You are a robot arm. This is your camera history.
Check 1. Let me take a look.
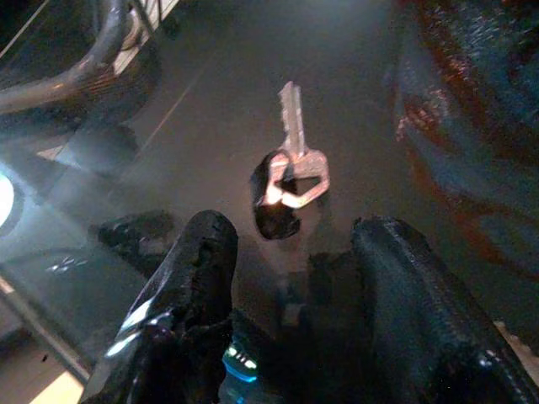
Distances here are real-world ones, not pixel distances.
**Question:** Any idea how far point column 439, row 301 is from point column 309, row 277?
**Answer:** about 5.9 cm

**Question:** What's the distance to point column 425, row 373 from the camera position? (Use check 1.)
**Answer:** about 6.1 cm

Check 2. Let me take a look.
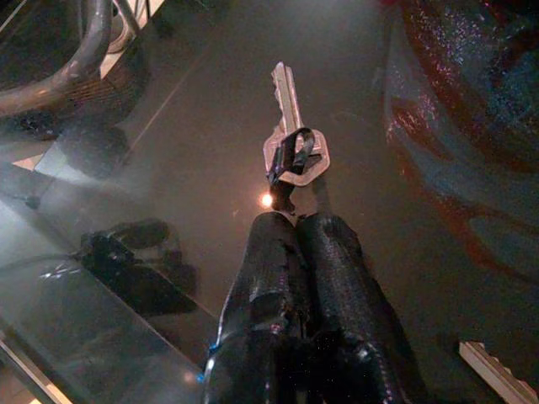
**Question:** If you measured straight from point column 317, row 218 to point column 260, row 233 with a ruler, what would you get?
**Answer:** about 1.6 cm

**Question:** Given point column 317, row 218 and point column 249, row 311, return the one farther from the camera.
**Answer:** point column 317, row 218

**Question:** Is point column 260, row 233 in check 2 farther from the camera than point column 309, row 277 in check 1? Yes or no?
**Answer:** no

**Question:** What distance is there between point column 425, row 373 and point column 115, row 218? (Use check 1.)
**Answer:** about 12.1 cm

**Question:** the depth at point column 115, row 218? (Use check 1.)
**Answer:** about 13.8 cm

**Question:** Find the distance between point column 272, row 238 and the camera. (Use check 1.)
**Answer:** about 12.3 cm

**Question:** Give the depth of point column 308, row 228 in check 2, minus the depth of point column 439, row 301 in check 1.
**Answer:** 2.3 cm

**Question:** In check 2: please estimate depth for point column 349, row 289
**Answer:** about 6.5 cm

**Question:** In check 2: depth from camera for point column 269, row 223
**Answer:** about 8.2 cm

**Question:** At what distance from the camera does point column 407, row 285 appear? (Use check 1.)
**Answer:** about 6.8 cm

